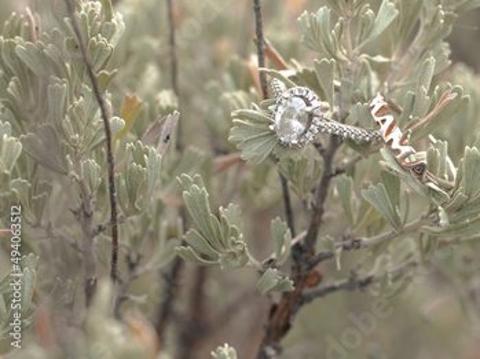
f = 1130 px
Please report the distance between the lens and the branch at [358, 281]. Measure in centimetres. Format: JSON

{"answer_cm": 24.0}

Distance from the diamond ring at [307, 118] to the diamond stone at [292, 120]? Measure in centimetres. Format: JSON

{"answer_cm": 0.3}

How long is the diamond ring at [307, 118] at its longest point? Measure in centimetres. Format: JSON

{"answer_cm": 2.1}

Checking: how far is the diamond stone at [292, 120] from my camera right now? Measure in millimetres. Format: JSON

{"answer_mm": 209}

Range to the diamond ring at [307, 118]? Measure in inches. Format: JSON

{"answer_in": 8.2}

